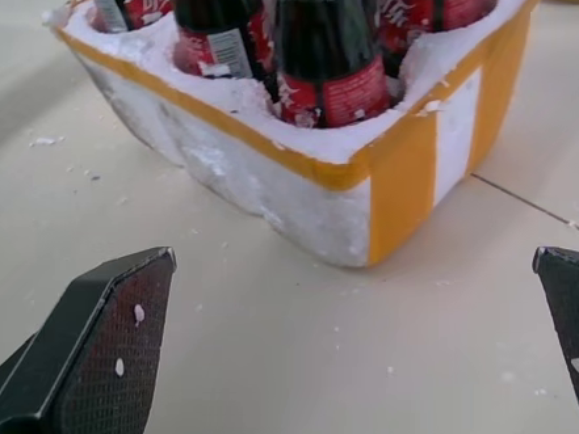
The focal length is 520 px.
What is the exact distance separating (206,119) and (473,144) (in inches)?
5.72

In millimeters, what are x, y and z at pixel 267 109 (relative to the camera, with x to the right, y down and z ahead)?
(-10, -50, 243)

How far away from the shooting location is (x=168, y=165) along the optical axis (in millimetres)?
379

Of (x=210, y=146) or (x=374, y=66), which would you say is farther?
(x=210, y=146)

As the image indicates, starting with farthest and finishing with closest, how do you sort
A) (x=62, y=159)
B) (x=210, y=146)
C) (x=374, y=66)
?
1. (x=62, y=159)
2. (x=210, y=146)
3. (x=374, y=66)

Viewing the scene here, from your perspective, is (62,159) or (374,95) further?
(62,159)

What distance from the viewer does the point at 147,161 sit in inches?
15.23

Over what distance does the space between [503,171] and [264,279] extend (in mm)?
159

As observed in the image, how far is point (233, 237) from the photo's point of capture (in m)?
0.325

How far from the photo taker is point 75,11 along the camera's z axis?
13.25 inches

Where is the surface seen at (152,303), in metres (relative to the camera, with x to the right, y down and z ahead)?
(-0.023, 0.015, 0.089)

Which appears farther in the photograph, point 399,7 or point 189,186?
point 189,186

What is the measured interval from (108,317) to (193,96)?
0.199 metres

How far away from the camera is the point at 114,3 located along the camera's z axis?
1.003ft

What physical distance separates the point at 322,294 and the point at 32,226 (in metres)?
0.221

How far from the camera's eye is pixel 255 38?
26.5cm

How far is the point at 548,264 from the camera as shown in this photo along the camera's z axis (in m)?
0.098

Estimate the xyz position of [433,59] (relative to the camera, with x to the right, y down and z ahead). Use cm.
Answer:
(6.5, -7.1, 23.7)

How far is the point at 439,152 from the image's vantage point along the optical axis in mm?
259

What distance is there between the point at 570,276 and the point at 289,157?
144 mm

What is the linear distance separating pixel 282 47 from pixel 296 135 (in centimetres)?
3.7

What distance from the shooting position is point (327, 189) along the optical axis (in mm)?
219

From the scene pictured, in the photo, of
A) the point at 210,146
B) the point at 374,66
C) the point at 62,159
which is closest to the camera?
the point at 374,66
